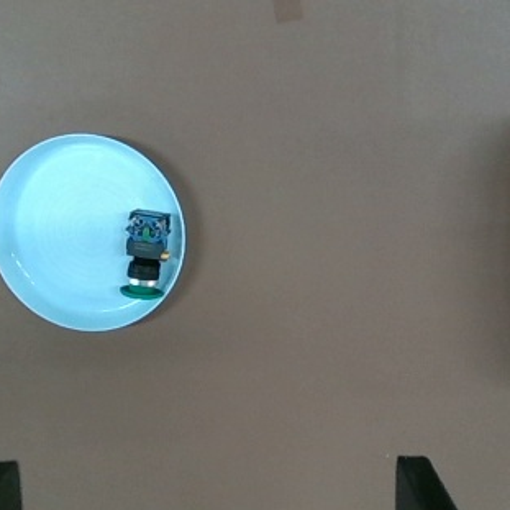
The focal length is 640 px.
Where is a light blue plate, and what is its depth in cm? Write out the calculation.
Pixel: (63, 199)
Edges: (86, 135), (86, 330)
Size in pixels = 330 − 135 = 195 px
Real size ≈ 18.4 cm
Distance = focal length × real size ÷ size in pixels = 640 × 18.4 ÷ 195 = 60.4 cm
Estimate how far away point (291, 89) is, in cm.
56.6
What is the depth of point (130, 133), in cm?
58.5
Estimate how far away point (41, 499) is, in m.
0.659
